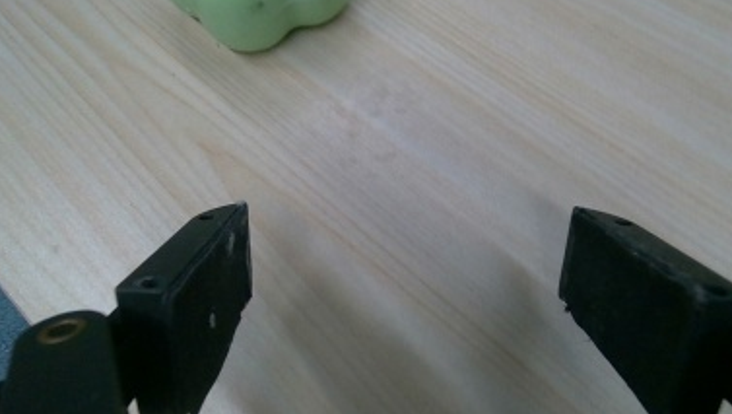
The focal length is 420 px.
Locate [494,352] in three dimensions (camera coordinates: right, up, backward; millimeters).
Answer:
(33, -38, -110)

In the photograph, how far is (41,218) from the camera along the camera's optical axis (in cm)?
12.6

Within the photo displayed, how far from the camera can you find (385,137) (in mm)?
131

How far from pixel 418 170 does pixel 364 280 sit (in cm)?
3.7

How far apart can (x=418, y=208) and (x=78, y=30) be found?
0.448 feet

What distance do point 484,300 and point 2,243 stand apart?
0.460 ft

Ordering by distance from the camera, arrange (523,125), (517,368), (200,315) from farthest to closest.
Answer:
(523,125) → (517,368) → (200,315)

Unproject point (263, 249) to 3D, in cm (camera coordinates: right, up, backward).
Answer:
(-2.9, -1.2, -12.1)

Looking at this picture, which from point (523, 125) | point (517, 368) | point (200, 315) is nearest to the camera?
point (200, 315)

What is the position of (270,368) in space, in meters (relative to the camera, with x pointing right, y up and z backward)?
(-0.025, -0.042, -0.111)

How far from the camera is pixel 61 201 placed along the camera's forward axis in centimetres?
12.7

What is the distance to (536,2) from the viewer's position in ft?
0.479

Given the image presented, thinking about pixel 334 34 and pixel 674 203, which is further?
pixel 334 34

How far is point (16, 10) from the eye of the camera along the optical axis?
0.497 feet

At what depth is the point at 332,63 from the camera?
14.0cm

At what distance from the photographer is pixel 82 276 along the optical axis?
12.0 centimetres

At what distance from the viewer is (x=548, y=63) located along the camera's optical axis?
138mm

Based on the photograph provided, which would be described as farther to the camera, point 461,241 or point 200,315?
point 461,241

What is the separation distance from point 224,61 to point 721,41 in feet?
0.547

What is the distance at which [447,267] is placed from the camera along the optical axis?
0.118m

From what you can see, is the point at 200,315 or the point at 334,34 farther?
the point at 334,34

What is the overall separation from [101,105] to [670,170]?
0.591 ft

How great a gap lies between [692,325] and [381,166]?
0.084 m
